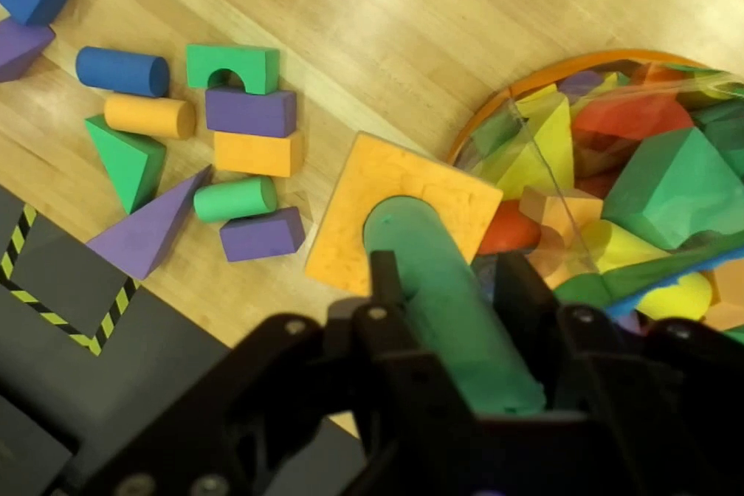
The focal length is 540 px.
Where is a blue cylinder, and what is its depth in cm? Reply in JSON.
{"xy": [124, 72], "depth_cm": 49.8}
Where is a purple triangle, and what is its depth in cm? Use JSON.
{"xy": [133, 243], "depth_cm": 56.4}
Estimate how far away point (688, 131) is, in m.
0.333
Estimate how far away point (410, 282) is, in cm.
16.4
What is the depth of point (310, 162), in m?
0.531
